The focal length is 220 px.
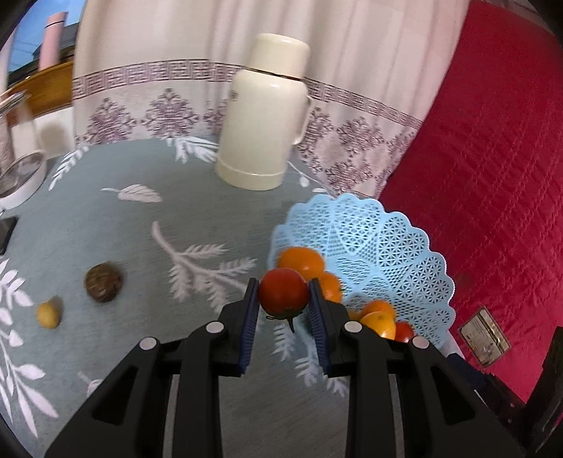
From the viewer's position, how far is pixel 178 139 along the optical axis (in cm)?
40.5

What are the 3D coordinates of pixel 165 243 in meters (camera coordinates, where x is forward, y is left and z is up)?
(0.226, 0.130, -0.016)

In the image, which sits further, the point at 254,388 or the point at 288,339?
the point at 288,339

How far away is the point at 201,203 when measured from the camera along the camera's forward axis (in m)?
0.294

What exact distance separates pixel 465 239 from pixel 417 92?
643 millimetres

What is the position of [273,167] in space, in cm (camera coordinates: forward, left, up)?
(34.7, 1.3, 9.8)

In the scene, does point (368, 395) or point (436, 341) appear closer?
point (368, 395)

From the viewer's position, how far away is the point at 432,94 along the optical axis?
0.731 meters

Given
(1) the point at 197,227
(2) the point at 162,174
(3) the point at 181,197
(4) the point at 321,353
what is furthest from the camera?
(2) the point at 162,174

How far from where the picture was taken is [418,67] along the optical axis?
1.910 feet

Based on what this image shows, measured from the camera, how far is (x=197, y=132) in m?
0.477

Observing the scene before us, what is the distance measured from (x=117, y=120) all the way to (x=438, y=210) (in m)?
1.164

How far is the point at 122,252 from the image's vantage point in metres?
0.200

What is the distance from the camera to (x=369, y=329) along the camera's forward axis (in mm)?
76

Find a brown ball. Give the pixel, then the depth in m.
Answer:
[103, 283], 0.152 m

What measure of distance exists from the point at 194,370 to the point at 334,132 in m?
0.769

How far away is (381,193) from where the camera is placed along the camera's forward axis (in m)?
1.064

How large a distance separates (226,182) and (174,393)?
30.5 centimetres

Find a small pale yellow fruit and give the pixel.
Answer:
(49, 313)

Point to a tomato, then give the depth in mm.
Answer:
(284,292), 110 mm
